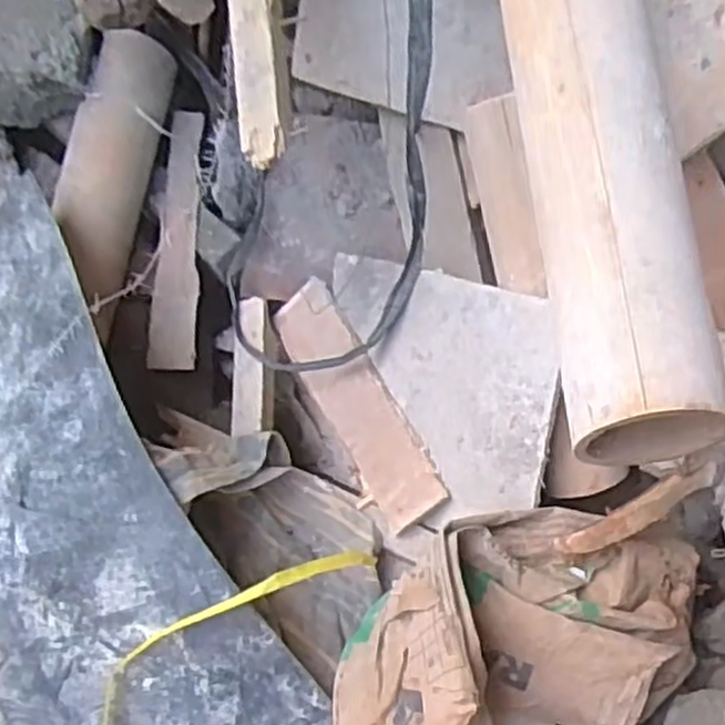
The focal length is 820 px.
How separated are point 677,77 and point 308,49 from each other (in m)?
0.329

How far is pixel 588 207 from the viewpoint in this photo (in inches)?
13.92

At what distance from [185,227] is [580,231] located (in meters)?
0.543

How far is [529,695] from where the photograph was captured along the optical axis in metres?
0.559

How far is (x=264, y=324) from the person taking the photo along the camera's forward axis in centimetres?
78.0

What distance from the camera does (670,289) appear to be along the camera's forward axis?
1.078 ft

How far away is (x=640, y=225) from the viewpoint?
0.343 meters

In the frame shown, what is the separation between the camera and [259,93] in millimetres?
580

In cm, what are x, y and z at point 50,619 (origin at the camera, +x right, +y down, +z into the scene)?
(-23.1, 19.4, 60.2)

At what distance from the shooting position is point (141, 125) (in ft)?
2.712

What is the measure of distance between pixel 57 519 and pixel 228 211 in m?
0.359

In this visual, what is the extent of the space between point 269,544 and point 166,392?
19.8 cm

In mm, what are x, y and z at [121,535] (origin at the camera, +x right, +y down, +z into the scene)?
(-173, 130, 594)

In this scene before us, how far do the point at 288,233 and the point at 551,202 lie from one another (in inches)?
18.92

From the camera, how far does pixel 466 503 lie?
64.8 cm

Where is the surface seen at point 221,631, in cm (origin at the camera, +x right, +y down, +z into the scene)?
(-10.3, 20.0, 58.5)

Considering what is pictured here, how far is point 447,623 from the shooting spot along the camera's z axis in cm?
49.6
